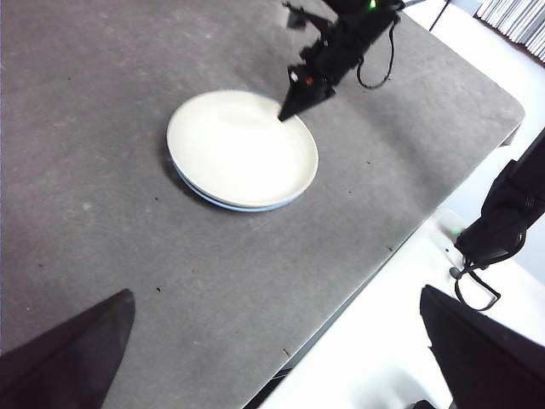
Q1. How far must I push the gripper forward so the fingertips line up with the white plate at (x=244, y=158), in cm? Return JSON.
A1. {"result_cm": 43.8}

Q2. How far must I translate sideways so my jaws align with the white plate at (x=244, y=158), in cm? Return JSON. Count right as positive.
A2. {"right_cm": -5.0}

